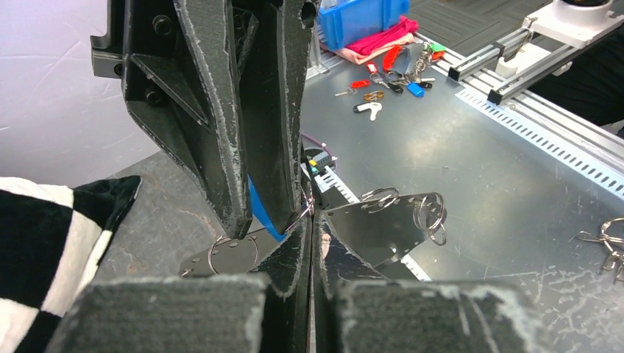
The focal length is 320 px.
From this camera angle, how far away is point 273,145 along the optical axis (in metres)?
0.12

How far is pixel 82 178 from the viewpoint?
0.71m

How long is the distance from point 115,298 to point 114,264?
64.2 cm

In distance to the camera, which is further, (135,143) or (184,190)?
(135,143)

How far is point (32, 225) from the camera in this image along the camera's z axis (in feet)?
1.54

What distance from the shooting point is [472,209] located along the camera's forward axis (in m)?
0.53

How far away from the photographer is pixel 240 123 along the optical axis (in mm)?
106

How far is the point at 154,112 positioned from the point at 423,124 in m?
0.61

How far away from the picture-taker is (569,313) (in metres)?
0.42

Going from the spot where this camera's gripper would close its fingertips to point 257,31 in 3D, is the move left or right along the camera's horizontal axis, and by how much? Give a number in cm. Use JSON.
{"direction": "left", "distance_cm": 2.2}

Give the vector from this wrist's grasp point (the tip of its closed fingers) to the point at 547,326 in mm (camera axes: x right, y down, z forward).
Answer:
(305, 177, 265)

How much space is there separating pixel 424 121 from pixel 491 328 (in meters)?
0.69

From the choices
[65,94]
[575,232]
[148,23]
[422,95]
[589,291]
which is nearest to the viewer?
[148,23]

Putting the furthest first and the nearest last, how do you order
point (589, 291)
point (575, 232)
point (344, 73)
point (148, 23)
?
point (344, 73) > point (575, 232) > point (589, 291) > point (148, 23)

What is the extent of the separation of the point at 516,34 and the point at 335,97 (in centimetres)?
47.9

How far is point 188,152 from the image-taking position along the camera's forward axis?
12.7cm

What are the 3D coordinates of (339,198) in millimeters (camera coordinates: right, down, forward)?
(41, 39, 579)

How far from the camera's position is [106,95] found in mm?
632

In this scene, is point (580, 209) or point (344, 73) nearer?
point (580, 209)

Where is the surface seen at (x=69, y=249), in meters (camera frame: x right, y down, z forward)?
(-0.393, 0.114, 0.500)

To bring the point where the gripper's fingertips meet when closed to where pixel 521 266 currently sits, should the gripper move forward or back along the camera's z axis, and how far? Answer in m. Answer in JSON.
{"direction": "forward", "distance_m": 0.315}

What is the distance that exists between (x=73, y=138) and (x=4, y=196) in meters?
0.21

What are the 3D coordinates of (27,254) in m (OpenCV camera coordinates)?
(-0.412, 0.110, 0.449)

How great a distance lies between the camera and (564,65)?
0.72 metres

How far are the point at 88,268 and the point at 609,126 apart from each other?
3.932 feet

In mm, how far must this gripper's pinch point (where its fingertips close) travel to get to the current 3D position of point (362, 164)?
482
